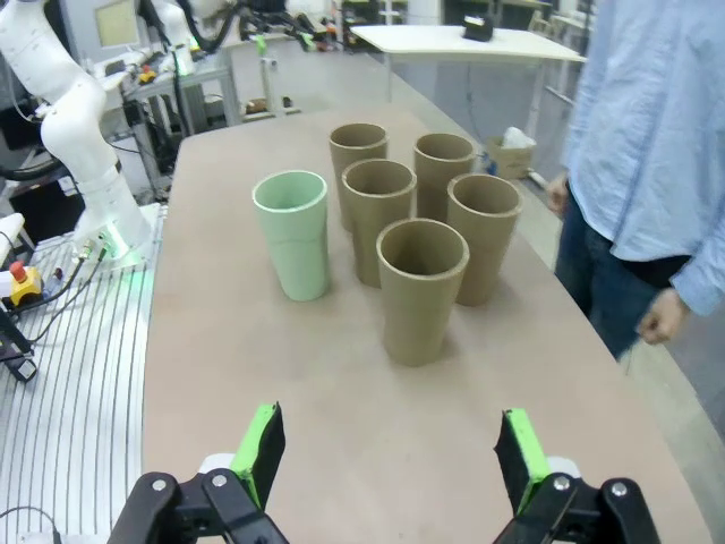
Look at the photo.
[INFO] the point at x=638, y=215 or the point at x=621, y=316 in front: The point at x=638, y=215
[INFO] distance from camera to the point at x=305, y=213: 44.1 cm
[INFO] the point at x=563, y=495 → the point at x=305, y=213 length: 40.1 cm
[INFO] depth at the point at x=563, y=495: 7.9 cm
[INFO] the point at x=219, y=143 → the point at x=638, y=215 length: 92.1 cm
